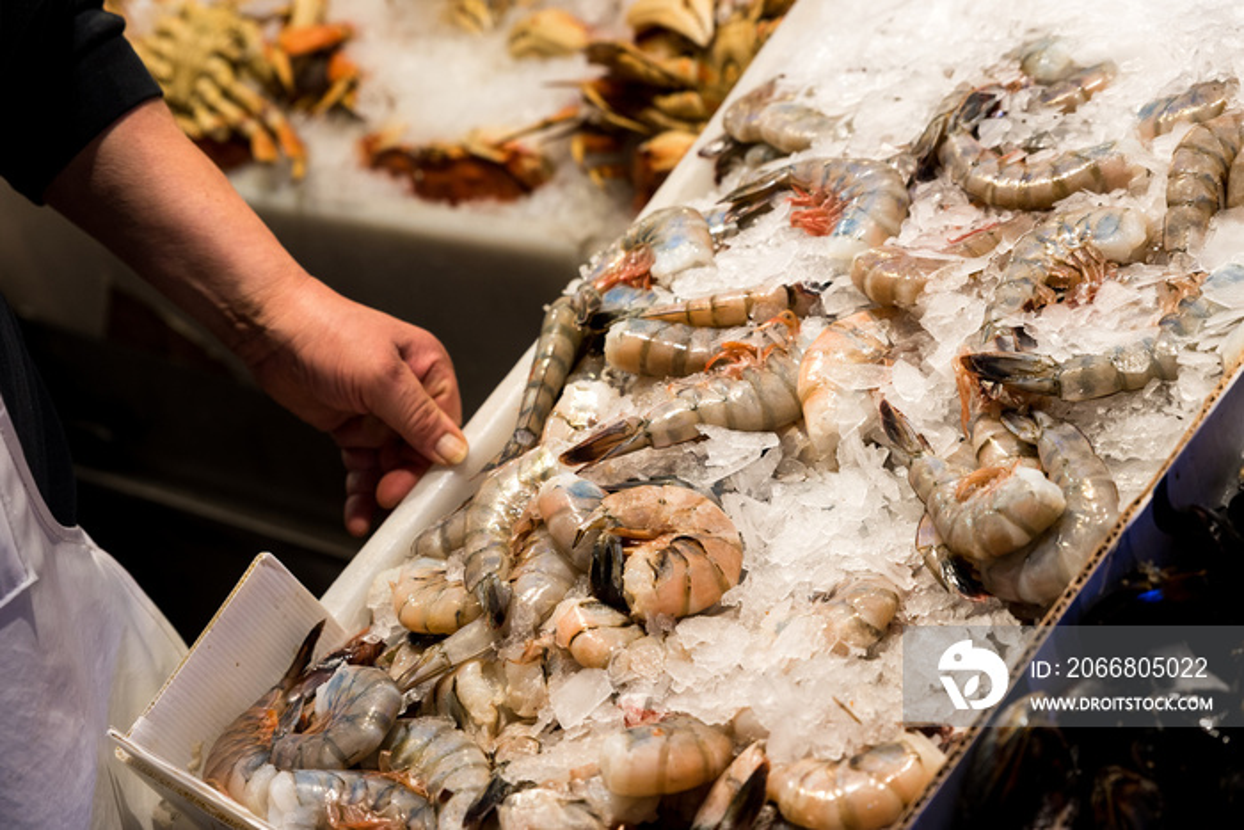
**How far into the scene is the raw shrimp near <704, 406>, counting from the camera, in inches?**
33.2 in.

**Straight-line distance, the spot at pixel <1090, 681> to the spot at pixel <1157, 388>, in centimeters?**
16.6 cm.

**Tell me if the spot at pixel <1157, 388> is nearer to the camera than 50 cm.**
No.

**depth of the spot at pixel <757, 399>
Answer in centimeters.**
84.0 cm.

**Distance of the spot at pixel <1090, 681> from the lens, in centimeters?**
67.3 cm.

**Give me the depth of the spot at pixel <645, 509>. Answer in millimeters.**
798 mm.

